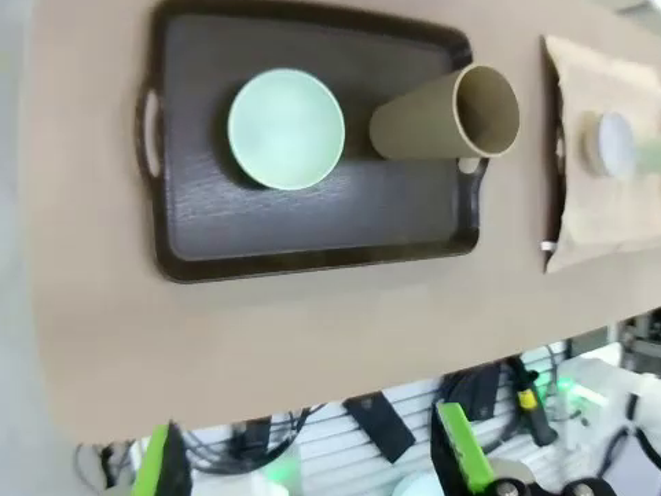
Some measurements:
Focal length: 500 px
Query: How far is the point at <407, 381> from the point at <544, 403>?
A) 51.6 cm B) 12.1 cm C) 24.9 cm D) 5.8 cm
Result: A) 51.6 cm
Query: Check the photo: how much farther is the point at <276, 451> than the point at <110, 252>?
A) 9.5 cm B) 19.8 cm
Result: B) 19.8 cm
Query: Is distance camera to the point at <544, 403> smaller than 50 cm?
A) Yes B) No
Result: B) No
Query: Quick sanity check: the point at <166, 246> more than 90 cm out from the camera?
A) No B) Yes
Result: A) No
